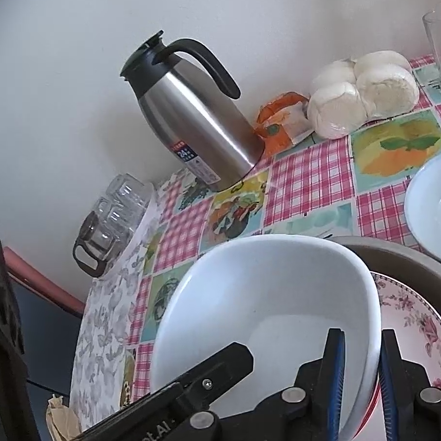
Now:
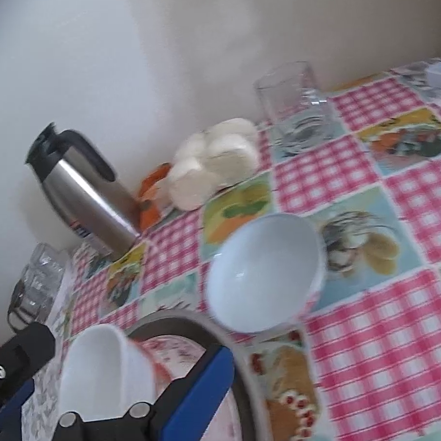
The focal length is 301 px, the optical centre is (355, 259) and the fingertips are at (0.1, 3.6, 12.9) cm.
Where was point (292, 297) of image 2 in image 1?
out of view
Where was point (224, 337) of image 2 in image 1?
[440, 270]
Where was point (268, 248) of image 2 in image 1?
out of view
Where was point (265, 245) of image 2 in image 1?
out of view
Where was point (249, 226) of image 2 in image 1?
out of view
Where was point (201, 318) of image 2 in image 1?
[400, 247]
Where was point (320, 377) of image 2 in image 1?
out of view
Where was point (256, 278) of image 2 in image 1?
out of view
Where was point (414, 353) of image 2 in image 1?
out of view
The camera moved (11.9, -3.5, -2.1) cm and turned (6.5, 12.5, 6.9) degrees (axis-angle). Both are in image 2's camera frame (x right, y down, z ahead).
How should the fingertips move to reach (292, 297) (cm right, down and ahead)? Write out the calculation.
Match in image 1: out of view, so can't triangulate
Depth by eye ≈ 25.1 cm
Right of the camera = (x - centre x) · depth / focal length = (292 - 355) · 25.1 / 301 = -5.3 cm
Down from the camera = (y - centre y) · depth / focal length = (297 - 259) · 25.1 / 301 = 3.2 cm
Offset = (right, down, depth) - fingertips = (-5.3, 3.2, 25.1) - (0.1, 3.6, 12.9) = (-5.4, -0.4, 12.2) cm
Between the fingers? no
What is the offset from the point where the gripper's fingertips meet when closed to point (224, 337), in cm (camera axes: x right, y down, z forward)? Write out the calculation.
Match in image 1: (440, 270)
Lens distortion: too large to triangulate
Depth by eye ≈ 21.1 cm
Right of the camera ≈ -10.1 cm
Down from the camera ≈ 6.1 cm
Offset = (right, down, depth) - fingertips = (-10.1, 6.1, 21.1) - (0.1, 3.6, 12.9) = (-10.2, 2.5, 8.2) cm
Between the fingers? no
